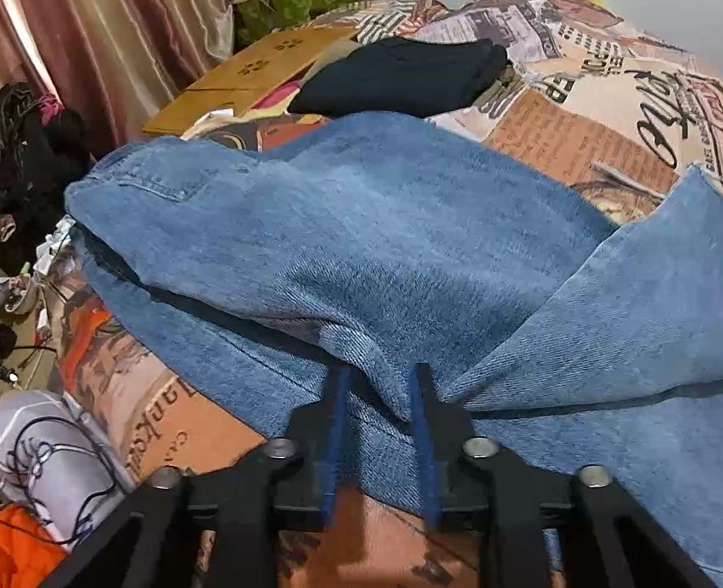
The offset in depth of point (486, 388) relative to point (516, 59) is -36.6 cm.
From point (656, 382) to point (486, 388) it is 7.3 cm.
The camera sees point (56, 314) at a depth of 28.5 cm.
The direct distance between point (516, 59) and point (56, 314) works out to 71.2 cm.
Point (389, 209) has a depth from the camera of 20.3 cm.
